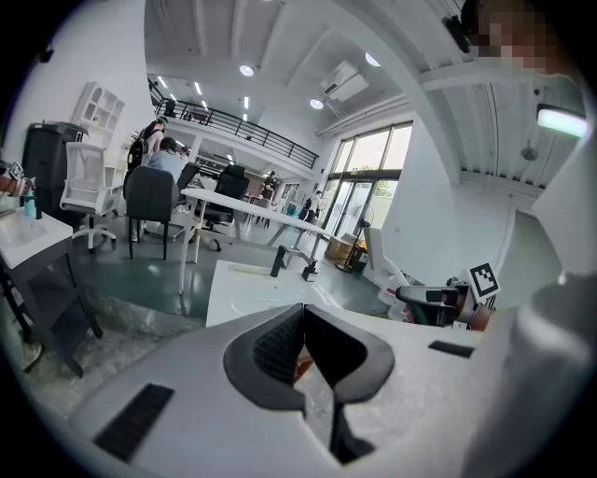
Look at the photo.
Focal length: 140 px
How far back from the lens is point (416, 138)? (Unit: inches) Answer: Point (416, 138) sits about 94 inches away.
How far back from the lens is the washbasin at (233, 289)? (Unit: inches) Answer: The washbasin at (233, 289) sits about 21 inches away.
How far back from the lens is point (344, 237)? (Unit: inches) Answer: Point (344, 237) sits about 142 inches away.
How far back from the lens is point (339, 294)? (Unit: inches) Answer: Point (339, 294) sits about 74 inches away.
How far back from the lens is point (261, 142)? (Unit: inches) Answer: Point (261, 142) sits about 210 inches away.
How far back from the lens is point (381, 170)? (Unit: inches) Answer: Point (381, 170) sits about 135 inches away.
